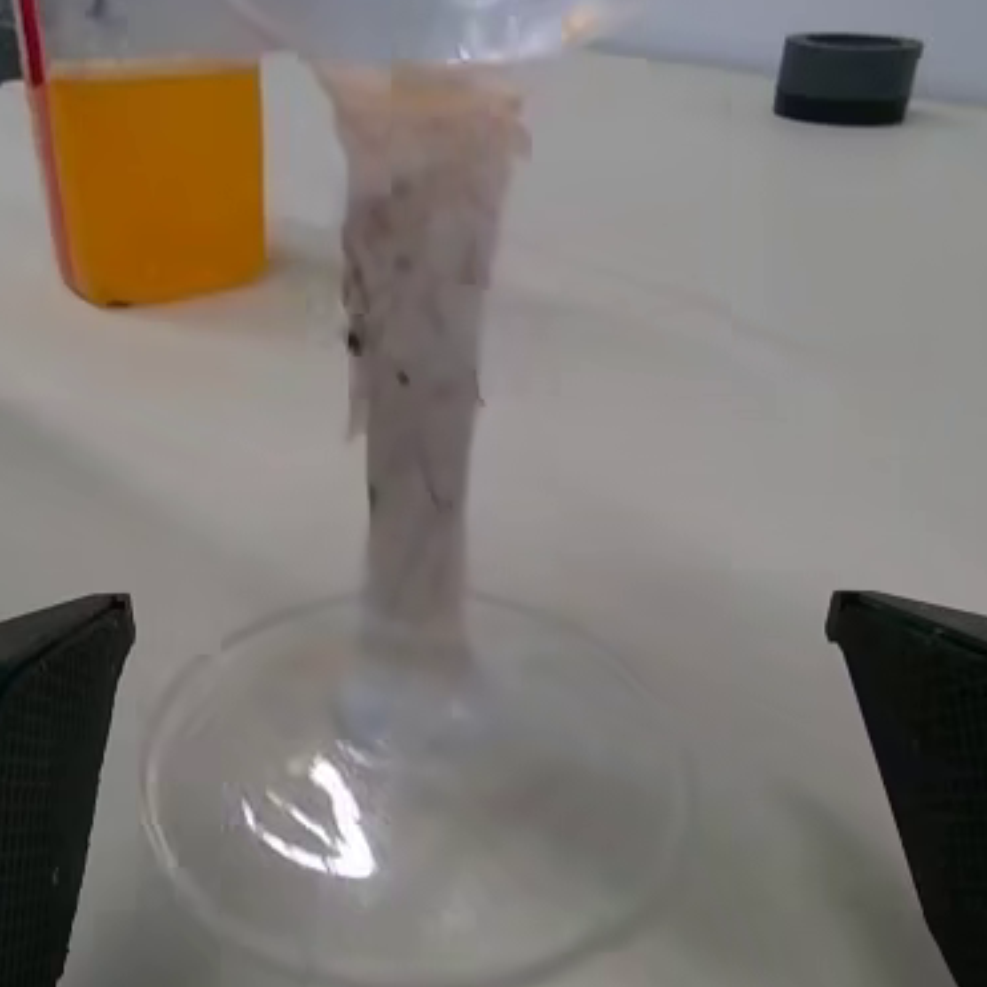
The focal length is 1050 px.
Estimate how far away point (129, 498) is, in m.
0.199
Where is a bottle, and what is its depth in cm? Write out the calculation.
Location: (139, 62)
Edges: (29, 103), (255, 70)
Size in the image = sqrt((255 - 29)**2 + (103 - 70)**2) = 228 px
Actual size ~ 5.9 cm
Depth = focal length * actual size / size in the image = 1050 * 5.9 / 228 = 27.2 cm
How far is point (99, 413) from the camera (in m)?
0.237
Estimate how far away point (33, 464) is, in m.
0.213
